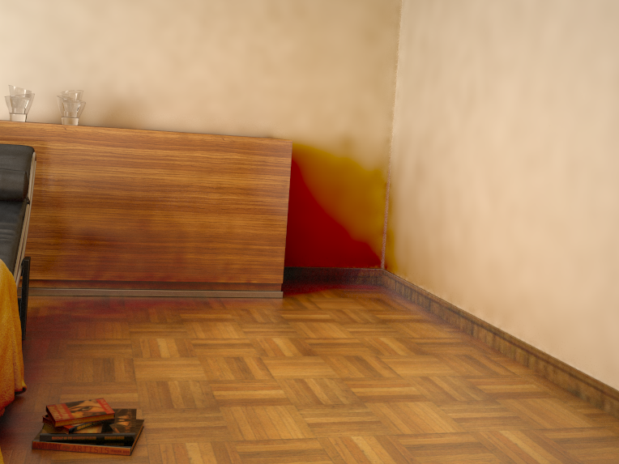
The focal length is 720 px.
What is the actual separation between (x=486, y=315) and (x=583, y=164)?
98 cm

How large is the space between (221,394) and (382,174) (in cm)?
239

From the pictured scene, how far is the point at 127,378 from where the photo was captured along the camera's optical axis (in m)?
2.67

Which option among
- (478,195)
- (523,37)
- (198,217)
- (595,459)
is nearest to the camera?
(595,459)

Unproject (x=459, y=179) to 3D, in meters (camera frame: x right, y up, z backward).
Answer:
(0.79, 0.28, -3.80)

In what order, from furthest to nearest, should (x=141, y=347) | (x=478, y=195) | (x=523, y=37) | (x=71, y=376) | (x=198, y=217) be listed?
(x=198, y=217) > (x=478, y=195) > (x=523, y=37) > (x=141, y=347) > (x=71, y=376)

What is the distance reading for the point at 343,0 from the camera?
4.40 m

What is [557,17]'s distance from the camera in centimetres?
301

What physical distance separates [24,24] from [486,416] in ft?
10.3

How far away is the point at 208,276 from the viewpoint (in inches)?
156

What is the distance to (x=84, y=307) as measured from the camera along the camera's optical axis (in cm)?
359

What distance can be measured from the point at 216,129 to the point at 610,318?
2467 mm

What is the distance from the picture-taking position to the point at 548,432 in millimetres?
2532

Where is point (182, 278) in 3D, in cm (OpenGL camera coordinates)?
(-69, -25, -394)

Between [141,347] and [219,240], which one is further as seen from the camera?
[219,240]

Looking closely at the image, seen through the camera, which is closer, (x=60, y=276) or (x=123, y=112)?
(x=60, y=276)

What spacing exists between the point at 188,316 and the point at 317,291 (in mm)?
1009

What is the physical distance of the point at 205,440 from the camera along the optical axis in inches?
87.8

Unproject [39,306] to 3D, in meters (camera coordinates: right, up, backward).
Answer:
(-1.33, -0.37, -3.53)

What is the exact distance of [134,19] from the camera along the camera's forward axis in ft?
13.3

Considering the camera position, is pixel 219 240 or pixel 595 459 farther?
pixel 219 240

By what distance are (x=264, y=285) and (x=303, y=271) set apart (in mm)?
537

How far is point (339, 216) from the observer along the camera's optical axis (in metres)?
4.61
